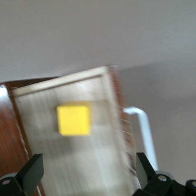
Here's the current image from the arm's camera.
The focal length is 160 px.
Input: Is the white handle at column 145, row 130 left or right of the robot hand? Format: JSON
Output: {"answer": "right"}
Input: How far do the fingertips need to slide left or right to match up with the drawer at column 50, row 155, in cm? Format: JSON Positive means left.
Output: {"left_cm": 7.5}
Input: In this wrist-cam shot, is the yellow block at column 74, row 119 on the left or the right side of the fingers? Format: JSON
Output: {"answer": "left"}
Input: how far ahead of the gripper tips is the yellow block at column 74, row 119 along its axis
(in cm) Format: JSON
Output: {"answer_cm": 6.4}
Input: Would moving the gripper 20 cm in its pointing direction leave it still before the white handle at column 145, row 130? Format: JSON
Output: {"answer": false}
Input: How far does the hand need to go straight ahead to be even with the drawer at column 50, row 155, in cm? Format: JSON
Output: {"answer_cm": 10.8}
